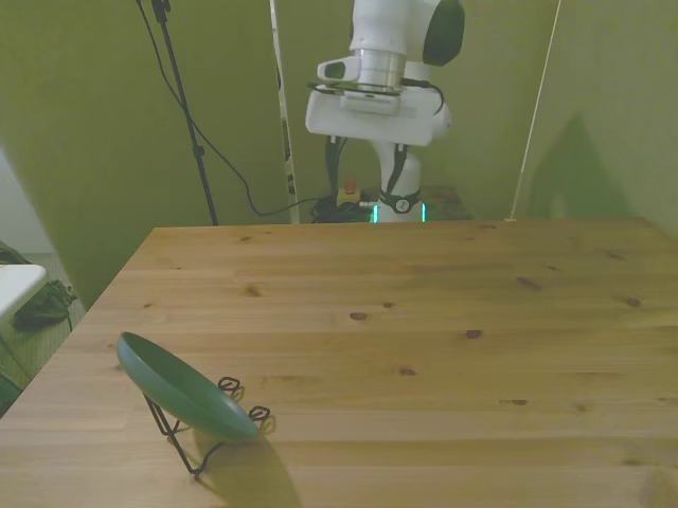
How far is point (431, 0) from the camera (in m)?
0.620
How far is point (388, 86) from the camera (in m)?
0.600
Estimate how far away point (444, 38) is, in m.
0.622
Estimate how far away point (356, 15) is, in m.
0.572
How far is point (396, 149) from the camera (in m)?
0.633
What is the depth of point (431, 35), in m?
0.624
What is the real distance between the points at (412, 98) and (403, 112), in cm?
2.3
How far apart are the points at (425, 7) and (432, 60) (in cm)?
7.6
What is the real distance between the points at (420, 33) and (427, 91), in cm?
9.8
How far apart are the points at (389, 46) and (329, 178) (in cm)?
20.8
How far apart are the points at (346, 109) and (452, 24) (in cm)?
20.2
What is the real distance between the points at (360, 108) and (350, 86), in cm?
3.5
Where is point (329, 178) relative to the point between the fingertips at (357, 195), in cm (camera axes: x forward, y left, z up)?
-1.3, 4.5, 2.5
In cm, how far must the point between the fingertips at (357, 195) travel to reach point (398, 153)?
9.4
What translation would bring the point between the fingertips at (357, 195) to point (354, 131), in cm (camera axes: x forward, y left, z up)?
-4.8, 0.7, 9.0
